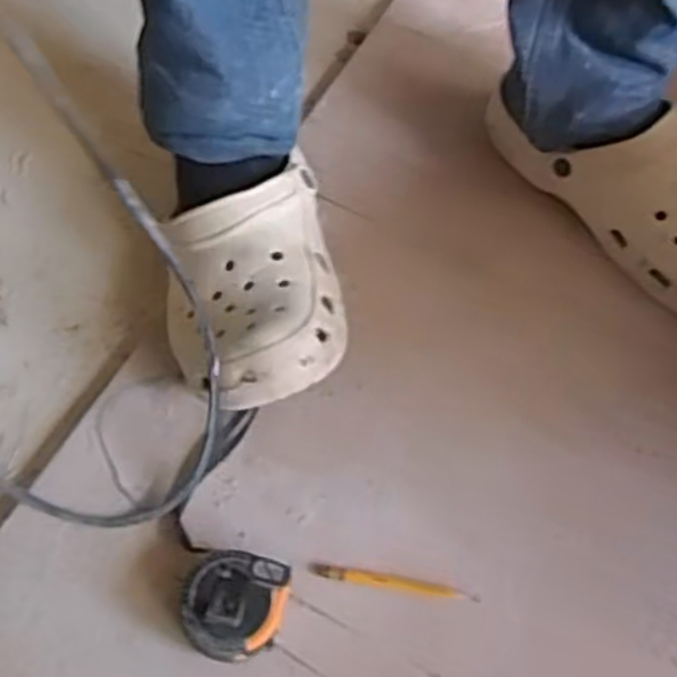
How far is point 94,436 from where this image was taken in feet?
1.97

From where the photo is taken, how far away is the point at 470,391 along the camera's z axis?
66.2 centimetres

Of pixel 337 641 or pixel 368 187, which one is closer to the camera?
pixel 337 641

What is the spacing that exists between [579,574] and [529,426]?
111 millimetres

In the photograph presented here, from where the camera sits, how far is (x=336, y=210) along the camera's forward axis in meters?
0.72

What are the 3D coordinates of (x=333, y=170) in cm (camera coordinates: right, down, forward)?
(-0.4, -13.9, 74.2)

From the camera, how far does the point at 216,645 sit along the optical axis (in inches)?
20.02

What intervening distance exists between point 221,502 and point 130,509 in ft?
0.19

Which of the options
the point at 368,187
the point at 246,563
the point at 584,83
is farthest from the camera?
the point at 368,187

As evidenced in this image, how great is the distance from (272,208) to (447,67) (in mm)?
304

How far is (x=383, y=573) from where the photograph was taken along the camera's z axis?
1.850 feet

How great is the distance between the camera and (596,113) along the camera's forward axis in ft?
2.11

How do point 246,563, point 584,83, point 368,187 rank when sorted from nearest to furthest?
point 246,563
point 584,83
point 368,187

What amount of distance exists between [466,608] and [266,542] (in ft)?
0.42

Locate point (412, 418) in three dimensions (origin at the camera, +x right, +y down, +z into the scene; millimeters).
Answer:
(52, 55, 631)

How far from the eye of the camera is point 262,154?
2.060ft

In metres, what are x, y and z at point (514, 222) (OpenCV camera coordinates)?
(0.149, -0.098, 0.766)

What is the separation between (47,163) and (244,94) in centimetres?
23.3

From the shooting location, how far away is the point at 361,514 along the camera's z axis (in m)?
0.58

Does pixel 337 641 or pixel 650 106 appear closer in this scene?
pixel 337 641

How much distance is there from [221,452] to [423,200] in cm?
29.1

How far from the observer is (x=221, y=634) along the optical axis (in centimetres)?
51.1
